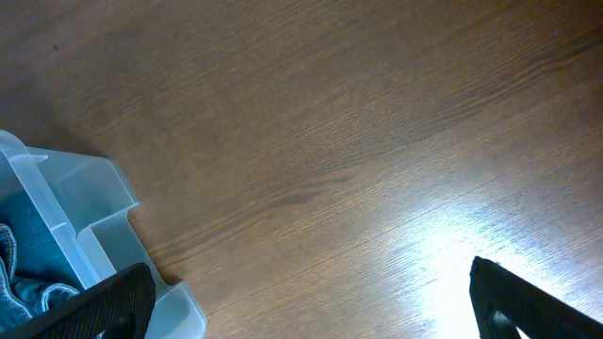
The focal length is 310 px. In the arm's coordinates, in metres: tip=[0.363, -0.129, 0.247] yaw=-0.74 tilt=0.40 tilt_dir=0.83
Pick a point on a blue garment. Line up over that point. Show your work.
Blue garment: at (30, 296)
Going straight down, the gripper lands at: (299, 193)
Gap right in the image ≈ -0.303 m
Gap up in the image ≈ -0.116 m
Image right, in the arm's axes = (cos(yaw), sin(yaw)) = (cos(-0.74), sin(-0.74)) = (0.738, -0.674)
Image up, in the arm's axes = (-sin(yaw), cos(yaw)) = (0.674, 0.738)
Move = gap right × image right + gap up × image up = -0.303 × (0.738, -0.674) + (-0.116) × (0.674, 0.738) = (-0.302, 0.119) m
Target = tip + move = (0.363, -0.129) + (-0.302, 0.119) = (0.061, -0.010) m
Distance to move = √((-0.302)² + 0.119²) = 0.325 m
Already lined up (within 0.02 m)? 0.325 ≥ 0.02, so no
